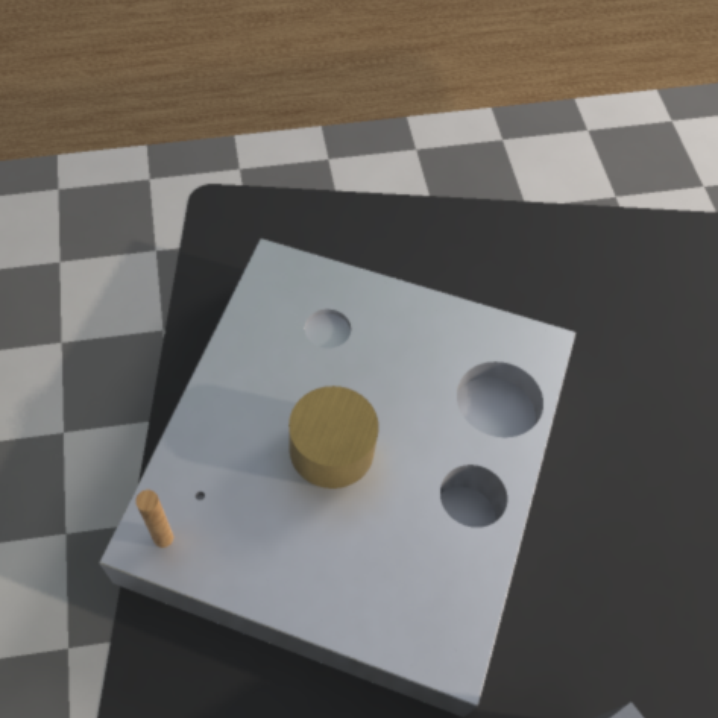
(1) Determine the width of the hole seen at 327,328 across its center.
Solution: Roughly 2.3 centimetres
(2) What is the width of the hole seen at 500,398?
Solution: Roughly 4.1 centimetres
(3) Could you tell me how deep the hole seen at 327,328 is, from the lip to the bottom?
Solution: Roughly 0.4 centimetres
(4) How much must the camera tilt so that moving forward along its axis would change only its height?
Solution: Roughly 31 degrees
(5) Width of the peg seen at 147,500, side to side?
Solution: Roughly 0.9 centimetres
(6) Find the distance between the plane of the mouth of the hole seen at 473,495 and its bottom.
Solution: Roughly 2.6 centimetres
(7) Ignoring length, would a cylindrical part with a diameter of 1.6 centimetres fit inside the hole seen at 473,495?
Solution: Yes
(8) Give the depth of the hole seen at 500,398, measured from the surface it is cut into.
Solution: Roughly 1.5 centimetres
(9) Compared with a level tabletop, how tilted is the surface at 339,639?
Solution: Roughly 0 degrees
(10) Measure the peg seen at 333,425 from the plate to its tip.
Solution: Roughly 2.4 centimetres
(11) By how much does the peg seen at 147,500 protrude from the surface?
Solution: Roughly 4.4 centimetres
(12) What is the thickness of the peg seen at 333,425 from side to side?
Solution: Roughly 3.9 centimetres
